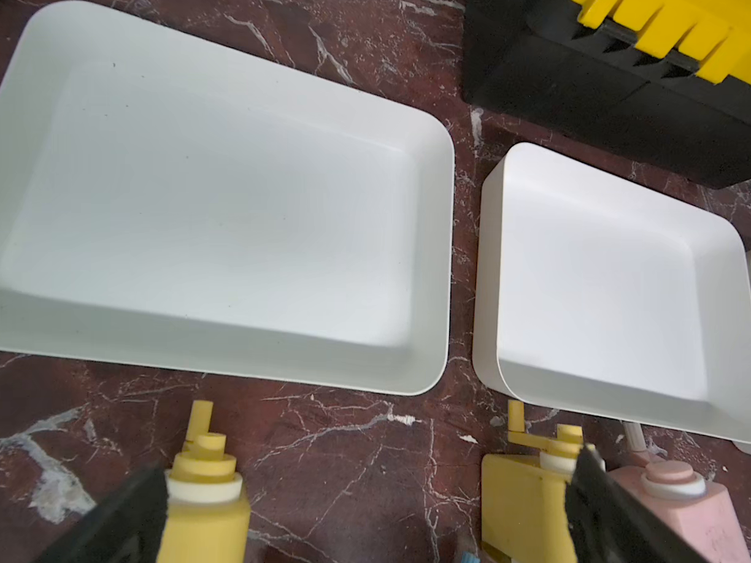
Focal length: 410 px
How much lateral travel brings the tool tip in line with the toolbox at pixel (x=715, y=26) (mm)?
Right: 217 mm.
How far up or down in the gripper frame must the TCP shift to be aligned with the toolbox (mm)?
Up: 87 mm.
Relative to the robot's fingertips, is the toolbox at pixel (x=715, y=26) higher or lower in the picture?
Higher.
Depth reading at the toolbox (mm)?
254 mm.
